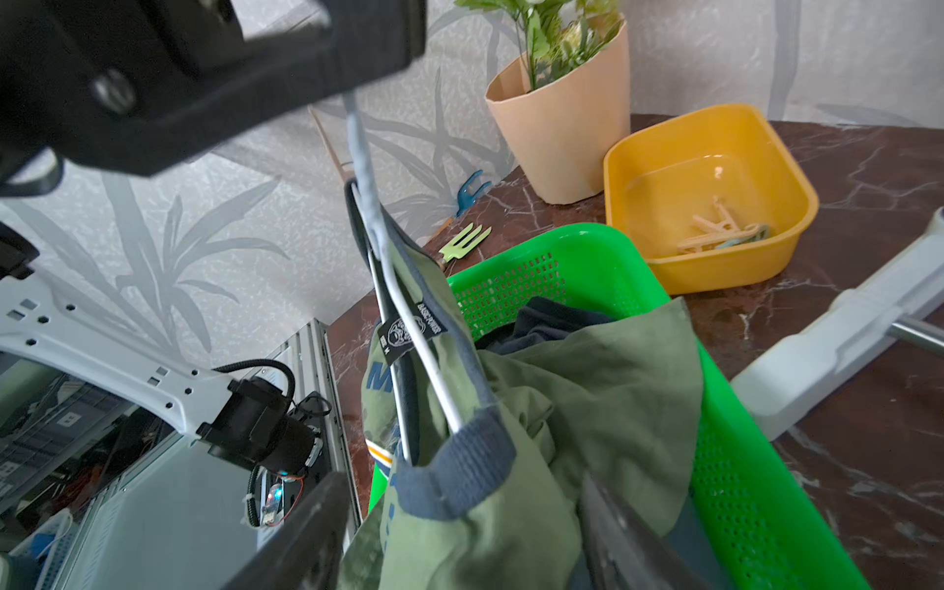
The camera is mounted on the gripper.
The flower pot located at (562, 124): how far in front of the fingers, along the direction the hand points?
42.0 cm.
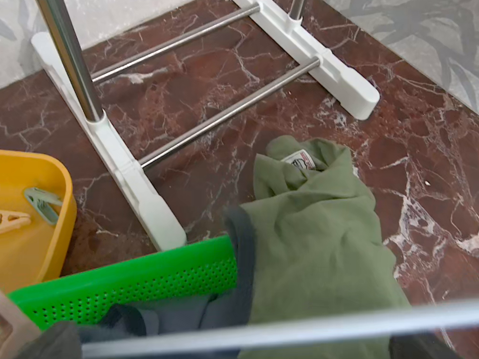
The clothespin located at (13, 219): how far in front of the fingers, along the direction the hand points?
24.6 cm.
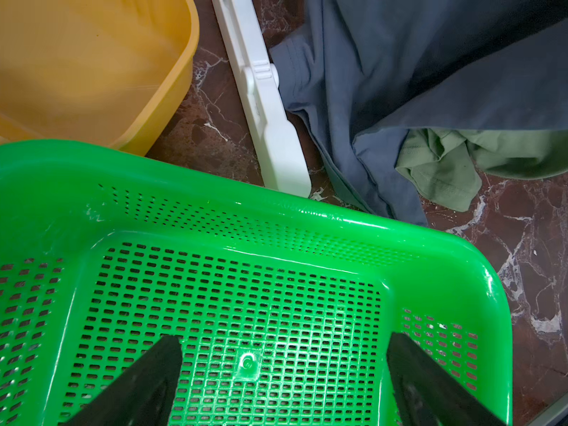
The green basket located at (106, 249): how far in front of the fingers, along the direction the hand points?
10.5 cm.
